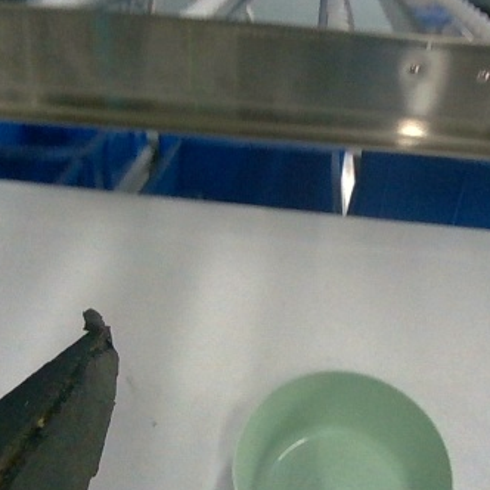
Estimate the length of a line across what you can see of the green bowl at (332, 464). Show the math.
True size ~ 12.0 cm
Opposite edges: (233, 464), (450, 464)
Size in pixels = 450 - 233 = 217 px
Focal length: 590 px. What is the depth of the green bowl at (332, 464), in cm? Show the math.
Depth = focal length * true size / size in pixels = 590 * 12.0 / 217 = 32.6 cm
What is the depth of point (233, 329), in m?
0.45
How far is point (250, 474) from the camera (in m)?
0.34
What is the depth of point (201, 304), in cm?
46.4
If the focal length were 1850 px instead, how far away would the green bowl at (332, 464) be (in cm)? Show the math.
Depth = focal length * true size / size in pixels = 1850 * 12.0 / 217 = 102.3 cm
